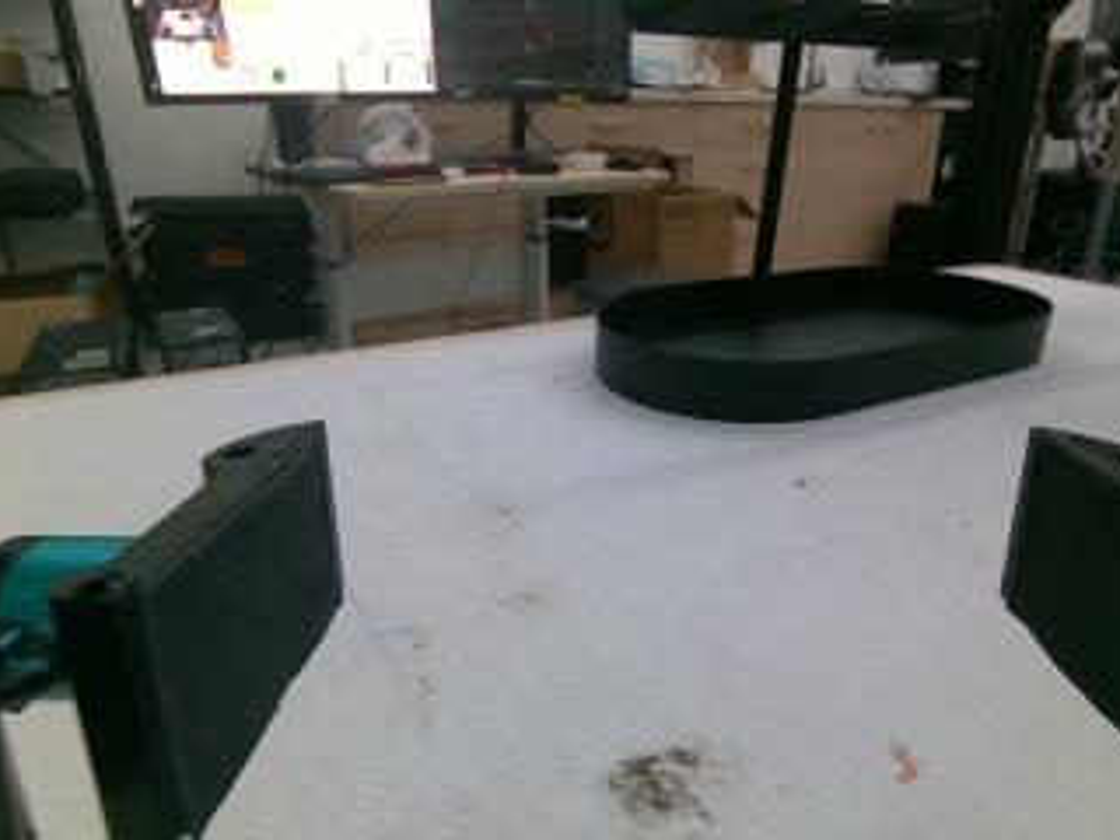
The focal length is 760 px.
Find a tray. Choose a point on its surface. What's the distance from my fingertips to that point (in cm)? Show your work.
Where the fingertips would meet: at (660, 470), depth: about 11.4 cm
Tray: at (813, 372), depth: about 36.1 cm
Ahead = object depth - fingertip depth = 36.1 - 11.4 = 24.7 cm
Right of the fingertips: about 9.4 cm
Down from the fingertips: about -3.0 cm
Distance = sqrt(ahead^2 + right^2 + down^2) = sqrt(24.7^2 + 9.4^2 + (-3.0)^2) = 26.6 cm
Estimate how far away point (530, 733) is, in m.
0.181
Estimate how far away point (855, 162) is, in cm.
253.7
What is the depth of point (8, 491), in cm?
29.3
